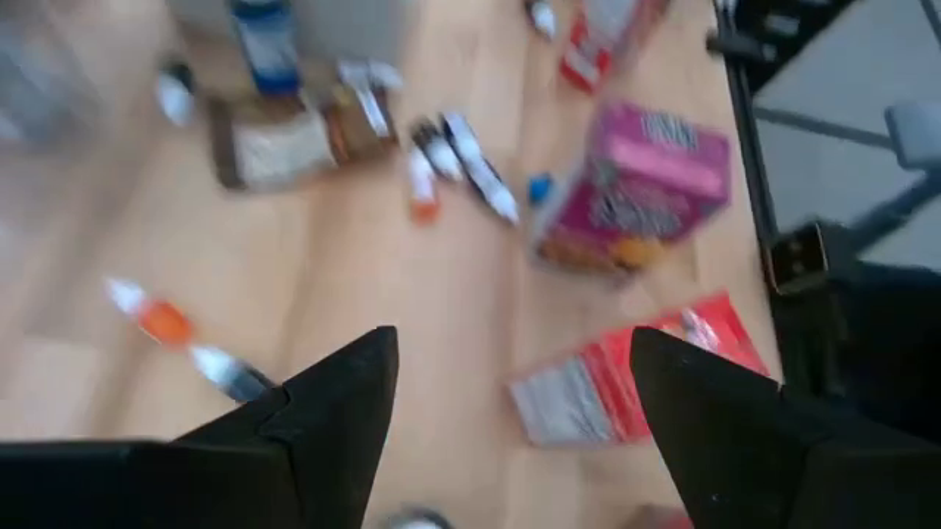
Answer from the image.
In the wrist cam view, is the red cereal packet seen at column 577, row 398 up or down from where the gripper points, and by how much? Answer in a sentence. I'd say 6.8 centimetres down.
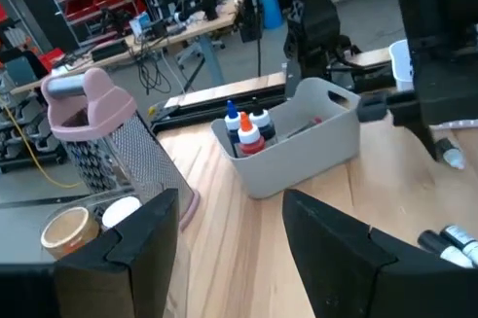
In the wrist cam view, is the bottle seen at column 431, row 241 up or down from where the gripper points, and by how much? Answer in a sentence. I'd say 12.6 centimetres down.
